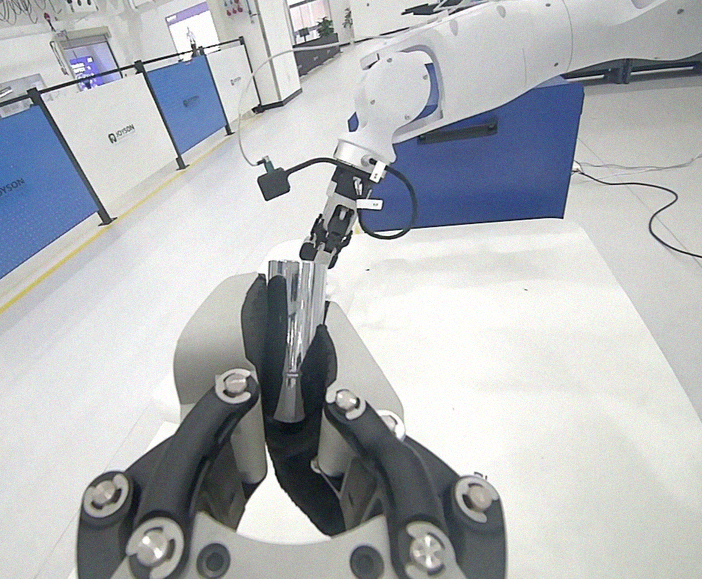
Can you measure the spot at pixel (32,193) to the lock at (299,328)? The vector from the spot at pixel (32,193) to the lock at (299,328) has a length of 11.5 ft.
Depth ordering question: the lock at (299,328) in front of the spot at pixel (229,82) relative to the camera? Yes
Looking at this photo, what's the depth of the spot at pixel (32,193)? The scene depth at the spot at pixel (32,193) is 8.1 ft.
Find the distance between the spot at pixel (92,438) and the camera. The spot at pixel (92,438) sits 3.8 ft from the camera.
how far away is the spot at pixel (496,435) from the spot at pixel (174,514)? In the real scene, the spot at pixel (174,514) and the spot at pixel (496,435) are separated by 1.3 ft, point to point.
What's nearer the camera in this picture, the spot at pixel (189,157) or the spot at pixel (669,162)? From the camera's viewpoint, the closer of the spot at pixel (189,157) and the spot at pixel (669,162) is the spot at pixel (669,162).
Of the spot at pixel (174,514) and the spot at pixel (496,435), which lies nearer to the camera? From the camera's viewpoint, the closer of the spot at pixel (174,514) and the spot at pixel (496,435) is the spot at pixel (174,514).
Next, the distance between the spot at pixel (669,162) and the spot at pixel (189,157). The distance of the spot at pixel (669,162) from the spot at pixel (189,157) is about 14.8 ft.
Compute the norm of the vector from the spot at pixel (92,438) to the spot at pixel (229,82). The spot at pixel (92,438) and the spot at pixel (229,82) sit about 18.0 ft from each other.
